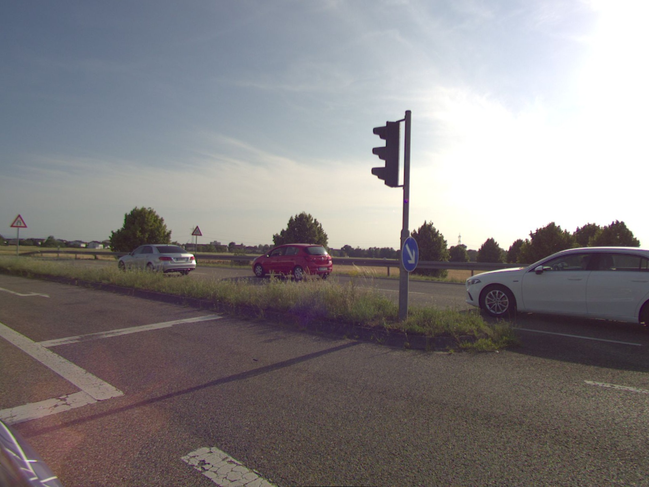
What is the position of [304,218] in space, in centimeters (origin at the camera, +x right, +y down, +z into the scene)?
(-176, -221, 3695)

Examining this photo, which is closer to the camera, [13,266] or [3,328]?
[3,328]

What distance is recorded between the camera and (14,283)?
16301 mm

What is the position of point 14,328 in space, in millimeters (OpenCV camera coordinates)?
(-5569, 1475, 7457)

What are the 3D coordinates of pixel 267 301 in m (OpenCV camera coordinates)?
(-1.18, 1.16, 8.38)

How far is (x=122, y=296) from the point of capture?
11838 millimetres

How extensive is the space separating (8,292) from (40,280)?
15.2 ft

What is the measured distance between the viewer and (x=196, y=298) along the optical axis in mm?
10192

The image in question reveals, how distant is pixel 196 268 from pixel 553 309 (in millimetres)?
13974

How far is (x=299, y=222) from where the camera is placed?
36.8m

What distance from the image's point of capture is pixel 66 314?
349 inches

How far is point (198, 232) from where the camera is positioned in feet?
101

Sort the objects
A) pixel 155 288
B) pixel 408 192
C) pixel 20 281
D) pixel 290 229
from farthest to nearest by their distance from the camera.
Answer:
pixel 290 229 → pixel 20 281 → pixel 155 288 → pixel 408 192

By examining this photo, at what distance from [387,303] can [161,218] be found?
4076cm

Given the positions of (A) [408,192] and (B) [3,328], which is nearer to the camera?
(A) [408,192]

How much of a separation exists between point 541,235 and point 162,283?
39.6 meters

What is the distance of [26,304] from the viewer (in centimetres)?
1047

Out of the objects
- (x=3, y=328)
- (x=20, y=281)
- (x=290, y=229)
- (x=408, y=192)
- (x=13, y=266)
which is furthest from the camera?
(x=290, y=229)

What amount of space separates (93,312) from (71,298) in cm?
319

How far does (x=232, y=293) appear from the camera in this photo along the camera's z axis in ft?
32.3

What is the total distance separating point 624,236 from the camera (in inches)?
1965

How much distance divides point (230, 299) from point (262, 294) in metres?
1.27
